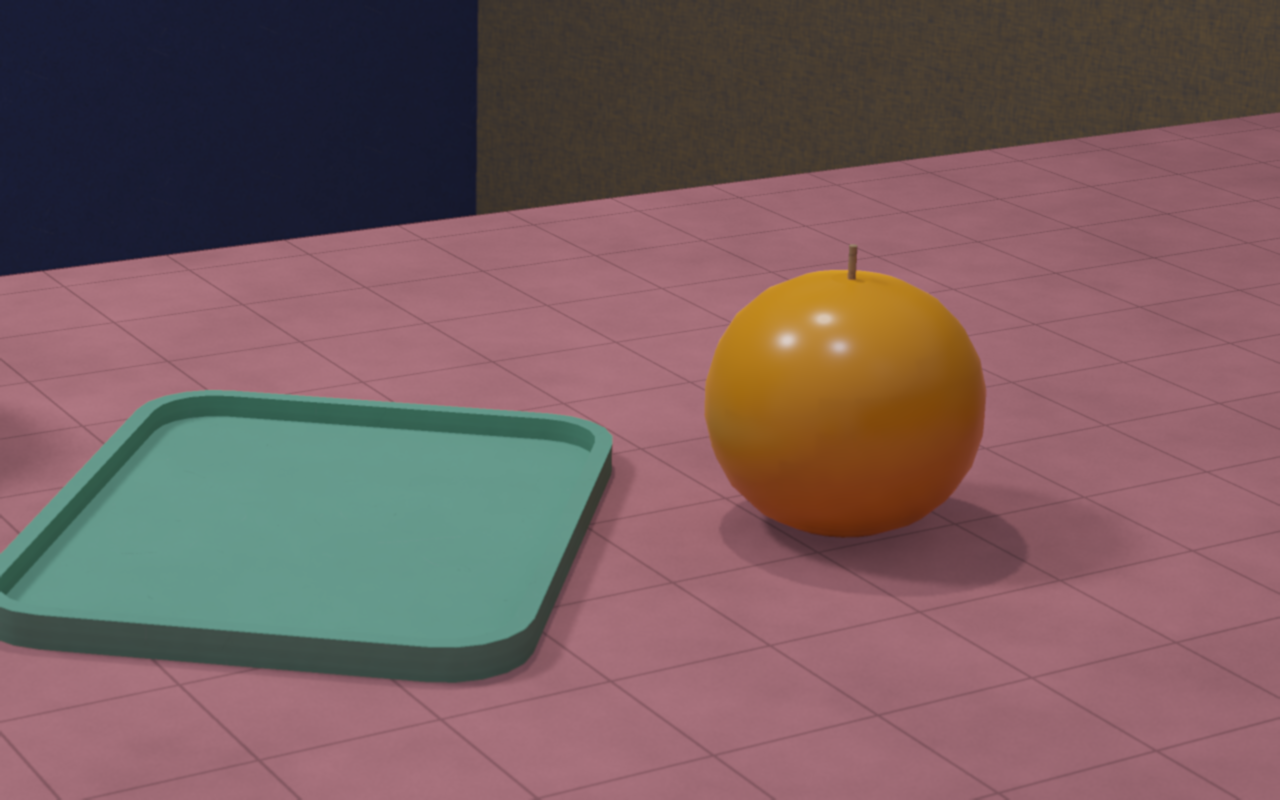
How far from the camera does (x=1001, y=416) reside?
980mm

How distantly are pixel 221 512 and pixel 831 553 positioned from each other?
7.17 inches

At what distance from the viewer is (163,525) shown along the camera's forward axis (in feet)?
2.811

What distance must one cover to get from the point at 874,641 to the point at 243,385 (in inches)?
11.25

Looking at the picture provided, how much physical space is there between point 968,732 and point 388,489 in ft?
0.738

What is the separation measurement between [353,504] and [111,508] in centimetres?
7.2

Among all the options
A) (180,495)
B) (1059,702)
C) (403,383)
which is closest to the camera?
(1059,702)

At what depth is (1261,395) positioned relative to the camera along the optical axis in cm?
100.9

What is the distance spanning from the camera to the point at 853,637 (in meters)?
0.800

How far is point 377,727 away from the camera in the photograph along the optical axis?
2.419ft

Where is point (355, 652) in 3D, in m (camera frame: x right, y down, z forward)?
(-0.075, 0.066, 0.764)

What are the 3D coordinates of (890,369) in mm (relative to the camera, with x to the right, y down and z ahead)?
(72, -9, 830)

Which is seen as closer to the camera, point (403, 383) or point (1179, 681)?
point (1179, 681)

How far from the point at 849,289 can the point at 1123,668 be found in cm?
14.1

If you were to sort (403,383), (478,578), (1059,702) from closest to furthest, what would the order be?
(1059,702) < (478,578) < (403,383)

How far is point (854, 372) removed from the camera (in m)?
0.828

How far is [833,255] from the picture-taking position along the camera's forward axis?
1.162m

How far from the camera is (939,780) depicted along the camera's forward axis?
71.7 cm

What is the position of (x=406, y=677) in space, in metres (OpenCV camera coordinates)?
(-0.061, 0.073, 0.764)

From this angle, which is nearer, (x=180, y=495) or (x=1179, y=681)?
(x=1179, y=681)

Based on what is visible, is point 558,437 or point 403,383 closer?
point 558,437

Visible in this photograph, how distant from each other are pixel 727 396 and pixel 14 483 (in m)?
0.225

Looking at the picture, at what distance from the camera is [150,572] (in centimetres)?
82.2
